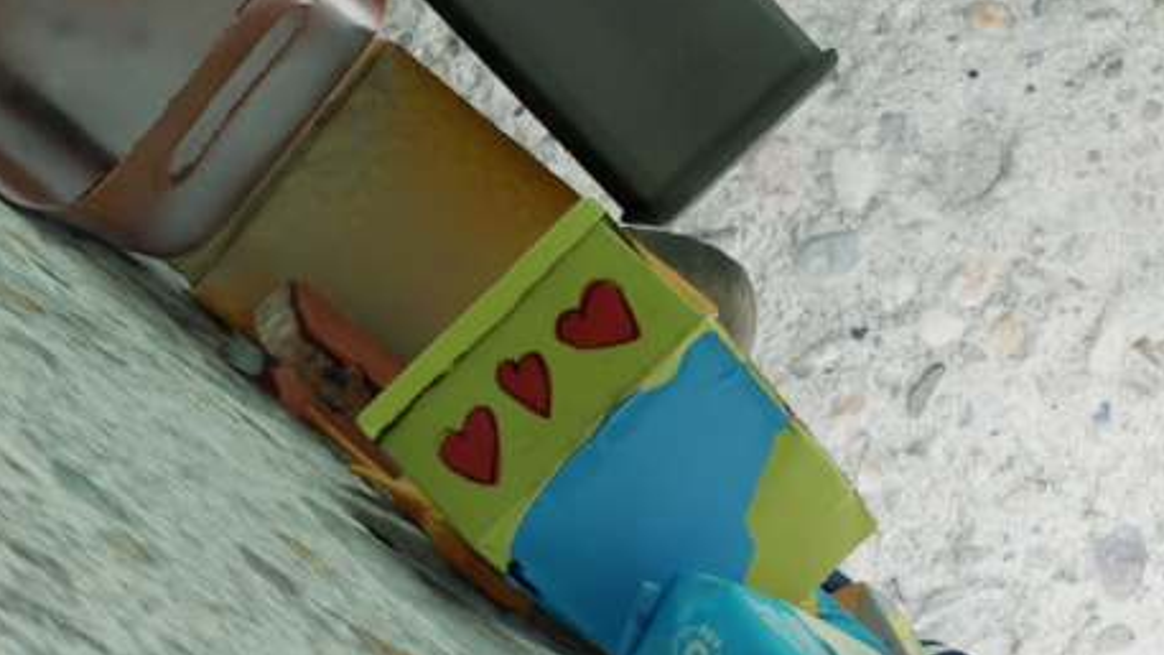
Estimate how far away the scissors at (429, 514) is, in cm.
91.8
